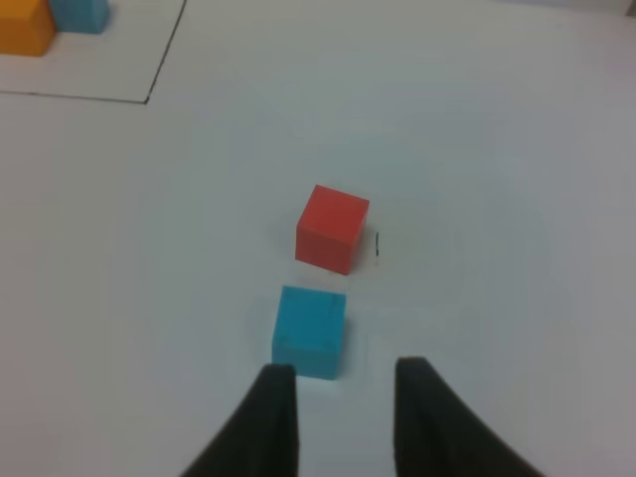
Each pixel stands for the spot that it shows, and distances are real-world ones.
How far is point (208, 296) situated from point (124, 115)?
19.7 cm

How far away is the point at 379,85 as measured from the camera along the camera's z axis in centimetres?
56.4

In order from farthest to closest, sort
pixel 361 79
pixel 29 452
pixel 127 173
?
pixel 361 79 → pixel 127 173 → pixel 29 452

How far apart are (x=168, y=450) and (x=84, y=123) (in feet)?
0.946

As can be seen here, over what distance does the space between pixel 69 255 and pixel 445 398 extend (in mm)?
376

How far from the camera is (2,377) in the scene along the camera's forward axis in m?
0.363

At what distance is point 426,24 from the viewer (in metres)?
0.632

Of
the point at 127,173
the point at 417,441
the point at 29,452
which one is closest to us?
the point at 417,441

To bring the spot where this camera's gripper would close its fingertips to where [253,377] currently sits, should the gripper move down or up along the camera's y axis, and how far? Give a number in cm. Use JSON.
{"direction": "down", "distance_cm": 5.6}

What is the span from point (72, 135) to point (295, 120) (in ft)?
0.601

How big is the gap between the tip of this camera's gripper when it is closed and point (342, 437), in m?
0.252

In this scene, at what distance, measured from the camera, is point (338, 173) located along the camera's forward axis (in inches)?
19.30

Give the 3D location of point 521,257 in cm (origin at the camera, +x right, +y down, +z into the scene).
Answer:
(14.9, 1.4, 45.0)

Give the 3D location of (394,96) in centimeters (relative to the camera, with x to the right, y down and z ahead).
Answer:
(6.8, -13.0, 55.5)

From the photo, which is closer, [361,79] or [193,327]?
[193,327]

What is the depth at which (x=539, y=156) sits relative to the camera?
1.704 ft

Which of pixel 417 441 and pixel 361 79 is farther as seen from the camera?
pixel 361 79

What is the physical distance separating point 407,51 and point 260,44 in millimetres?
145

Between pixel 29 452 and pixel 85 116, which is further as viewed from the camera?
pixel 85 116

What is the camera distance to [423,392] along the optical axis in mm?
100

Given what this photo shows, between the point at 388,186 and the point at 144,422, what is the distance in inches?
9.97

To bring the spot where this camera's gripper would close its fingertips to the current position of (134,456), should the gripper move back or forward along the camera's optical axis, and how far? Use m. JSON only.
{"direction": "forward", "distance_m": 0.220}

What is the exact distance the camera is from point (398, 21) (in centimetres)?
63.3

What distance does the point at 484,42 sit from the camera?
24.45 inches

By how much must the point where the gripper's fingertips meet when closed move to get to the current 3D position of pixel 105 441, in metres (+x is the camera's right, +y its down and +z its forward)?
(-0.123, 0.084, 0.224)

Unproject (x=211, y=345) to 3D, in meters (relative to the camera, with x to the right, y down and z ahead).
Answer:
(-0.070, 0.068, 0.387)

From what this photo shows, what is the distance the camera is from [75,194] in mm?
455
